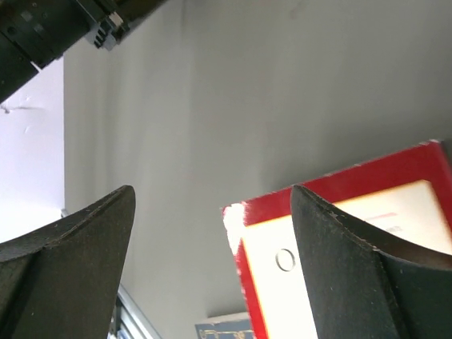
[request] If the dark-covered book at pixel column 234, row 326 were pushed to the red-cream book at pixel column 406, row 193, would it move closer to the viewer or farther from the viewer?
[reply] Closer
[request] Toward the red-cream book at pixel column 406, row 193: must the dark-covered book at pixel column 234, row 326 shift left or right in the frame?
[reply] Right
[request] In the image, should the red-cream book at pixel column 406, row 193 move up or down to reach the dark-covered book at pixel column 234, row 326?
[reply] Down
